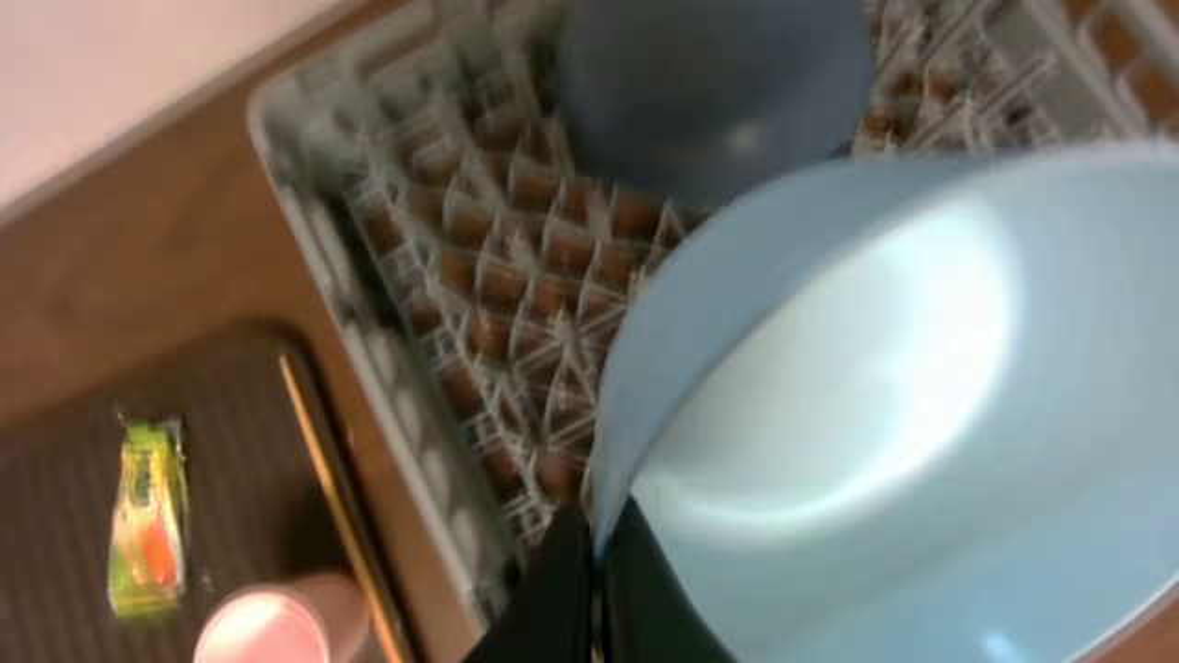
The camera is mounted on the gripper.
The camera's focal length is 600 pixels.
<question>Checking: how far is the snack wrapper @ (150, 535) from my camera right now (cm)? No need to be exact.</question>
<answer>Estimated at 42cm.</answer>
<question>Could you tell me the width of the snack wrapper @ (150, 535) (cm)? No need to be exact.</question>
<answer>Roughly 5cm.</answer>
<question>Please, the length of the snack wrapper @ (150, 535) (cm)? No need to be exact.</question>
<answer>Somewhere around 13cm.</answer>
